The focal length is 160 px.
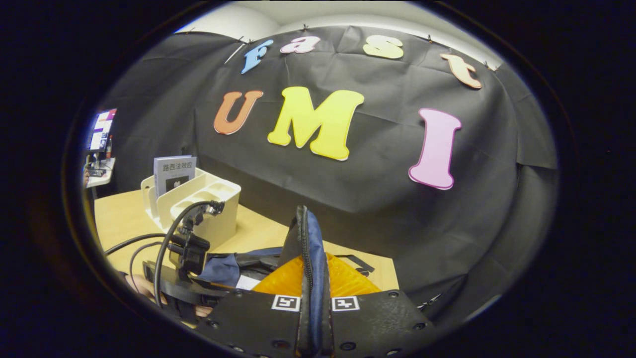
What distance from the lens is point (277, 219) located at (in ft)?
2.24

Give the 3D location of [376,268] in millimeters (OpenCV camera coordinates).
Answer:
(218, 303, 498)

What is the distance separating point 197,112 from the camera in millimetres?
681

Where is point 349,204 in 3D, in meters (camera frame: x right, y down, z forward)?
(0.117, 0.041, 0.545)

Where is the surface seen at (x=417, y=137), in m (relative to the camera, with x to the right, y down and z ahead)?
(0.333, -0.206, 0.429)

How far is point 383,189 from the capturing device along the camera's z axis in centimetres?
49.5

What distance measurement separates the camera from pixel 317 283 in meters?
0.09

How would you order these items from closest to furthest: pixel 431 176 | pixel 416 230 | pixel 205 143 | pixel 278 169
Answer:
pixel 431 176 → pixel 416 230 → pixel 278 169 → pixel 205 143

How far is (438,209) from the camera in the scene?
1.389 feet

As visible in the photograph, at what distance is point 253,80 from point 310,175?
68.6cm

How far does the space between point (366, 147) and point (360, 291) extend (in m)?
0.51

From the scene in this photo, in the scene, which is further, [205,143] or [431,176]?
[205,143]

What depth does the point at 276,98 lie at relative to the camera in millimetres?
614

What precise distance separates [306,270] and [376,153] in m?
0.49

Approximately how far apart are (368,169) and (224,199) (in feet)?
1.47

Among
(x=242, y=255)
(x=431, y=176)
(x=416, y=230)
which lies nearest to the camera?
(x=242, y=255)

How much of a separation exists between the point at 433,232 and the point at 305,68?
0.93 m

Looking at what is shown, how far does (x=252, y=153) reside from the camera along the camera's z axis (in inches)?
26.44

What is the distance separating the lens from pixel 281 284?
0.09m

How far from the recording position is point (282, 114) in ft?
2.00

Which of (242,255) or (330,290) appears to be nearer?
(330,290)

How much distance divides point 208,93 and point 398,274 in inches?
56.56

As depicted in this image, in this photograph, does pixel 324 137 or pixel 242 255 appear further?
pixel 324 137
